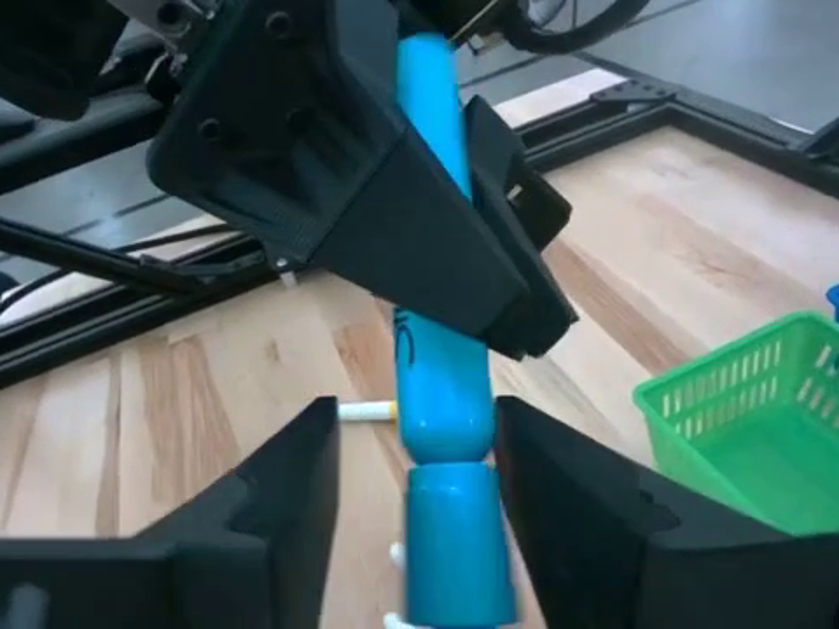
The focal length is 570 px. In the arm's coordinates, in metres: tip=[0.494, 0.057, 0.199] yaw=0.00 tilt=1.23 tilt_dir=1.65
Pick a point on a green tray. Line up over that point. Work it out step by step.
Green tray: pixel (785, 421)
Going straight down, the gripper lands at: (415, 413)
Gap right in the picture ≈ 0.186 m
Gap up in the picture ≈ 0.129 m
Picture right, in the arm's axes = (cos(yaw), sin(yaw)) = (cos(0.00), sin(0.00)) = (1.000, 0.000)
Picture up, in the arm's axes = (-sin(yaw), cos(yaw)) = (0.000, 1.000)
Move = gap right × picture right + gap up × picture up = 0.186 × (1.000, 0.000) + 0.129 × (0.000, 1.000) = (0.186, 0.129) m
New position = tip + move = (0.494, 0.057) + (0.186, 0.129) = (0.680, 0.186) m
Length of the move = √(0.186² + 0.129²) = 0.226 m
Lined up to begin with (within 0.02 m)? 0.226 ≥ 0.02, so no
